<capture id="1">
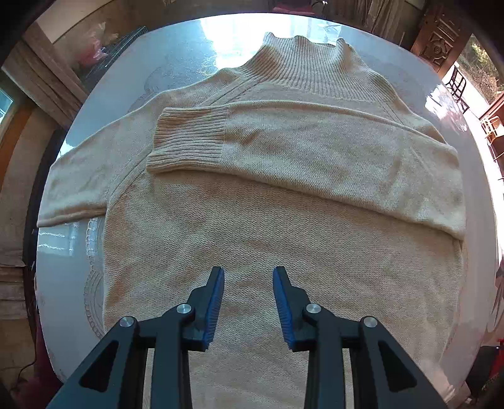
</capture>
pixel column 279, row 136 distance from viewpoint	17.7 cm.
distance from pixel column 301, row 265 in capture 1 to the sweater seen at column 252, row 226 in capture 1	5.5 cm.
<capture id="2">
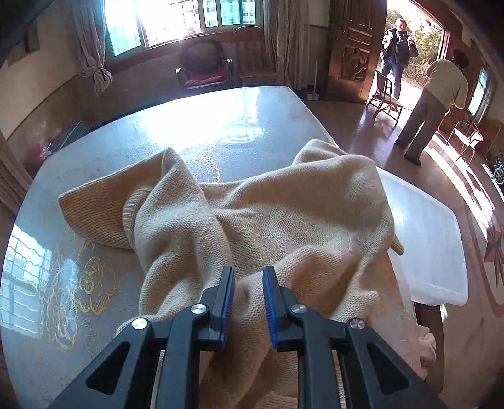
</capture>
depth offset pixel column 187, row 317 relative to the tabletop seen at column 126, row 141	-31.9 cm.
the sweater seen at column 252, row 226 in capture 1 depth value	16.7 cm.
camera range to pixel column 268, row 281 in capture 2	10.4 cm.
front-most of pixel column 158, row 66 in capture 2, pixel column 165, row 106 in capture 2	Pixel column 165, row 106 in capture 2.
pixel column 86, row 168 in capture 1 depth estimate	20.1 cm.
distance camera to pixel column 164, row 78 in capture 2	158.5 cm.
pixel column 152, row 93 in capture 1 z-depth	22.3 cm.
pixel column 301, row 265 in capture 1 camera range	15.7 cm.
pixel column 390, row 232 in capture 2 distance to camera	15.8 cm.
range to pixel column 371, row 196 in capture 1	16.1 cm.
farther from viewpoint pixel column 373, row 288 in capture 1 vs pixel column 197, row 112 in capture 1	Pixel column 197, row 112 in capture 1.
